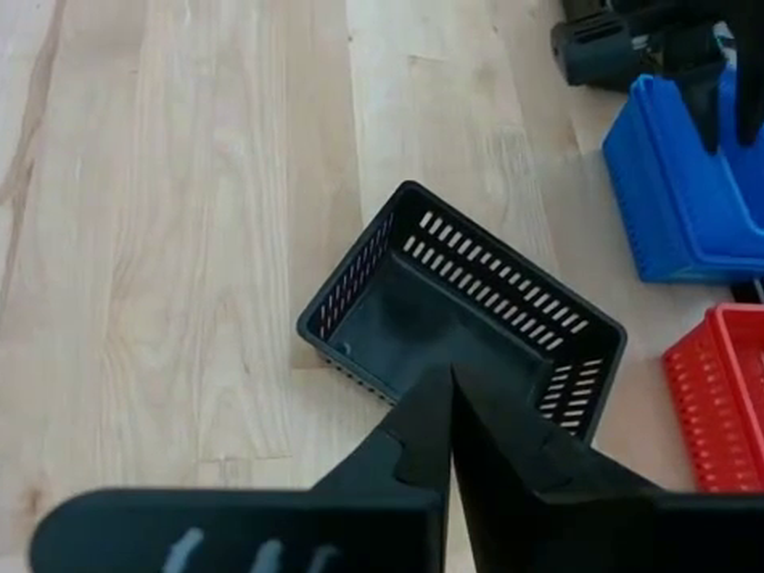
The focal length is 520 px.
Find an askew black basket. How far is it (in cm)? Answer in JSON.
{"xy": [433, 298], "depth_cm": 32.6}
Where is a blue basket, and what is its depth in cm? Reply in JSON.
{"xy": [740, 210], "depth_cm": 30.9}
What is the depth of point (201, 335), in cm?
27.6
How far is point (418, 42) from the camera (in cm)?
41.4
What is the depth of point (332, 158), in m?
0.346
